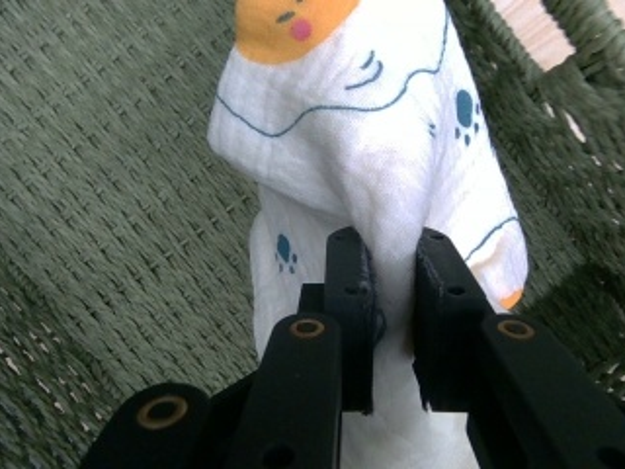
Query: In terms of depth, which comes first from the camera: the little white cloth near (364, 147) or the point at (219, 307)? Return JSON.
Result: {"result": "little white cloth near (364, 147)"}
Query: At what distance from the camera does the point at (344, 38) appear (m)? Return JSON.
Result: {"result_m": 0.093}
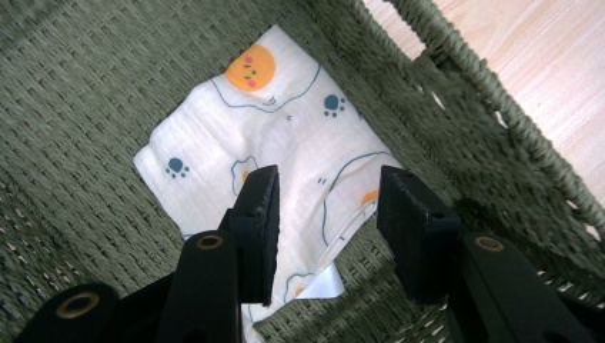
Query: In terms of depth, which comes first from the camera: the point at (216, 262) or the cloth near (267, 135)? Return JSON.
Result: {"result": "point at (216, 262)"}
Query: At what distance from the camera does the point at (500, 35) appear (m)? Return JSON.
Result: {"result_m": 0.228}
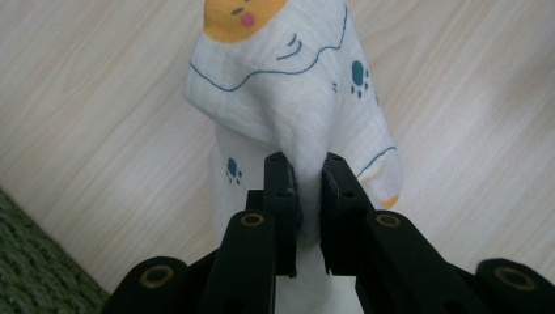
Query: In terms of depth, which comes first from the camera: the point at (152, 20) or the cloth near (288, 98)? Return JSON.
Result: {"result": "cloth near (288, 98)"}
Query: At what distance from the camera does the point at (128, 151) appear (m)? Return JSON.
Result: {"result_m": 0.213}
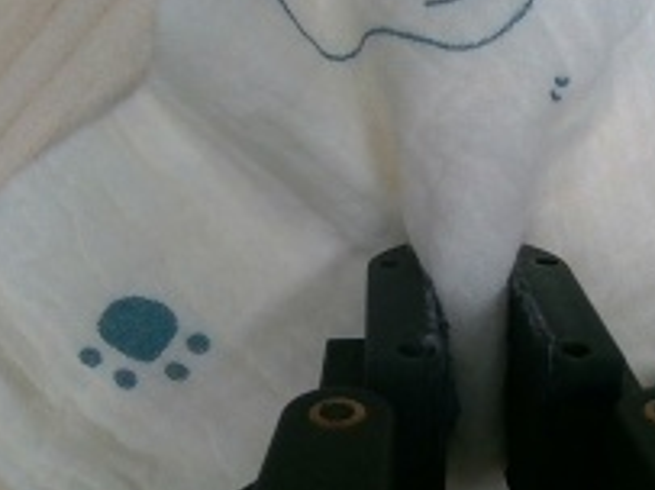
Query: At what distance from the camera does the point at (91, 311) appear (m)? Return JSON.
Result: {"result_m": 0.101}
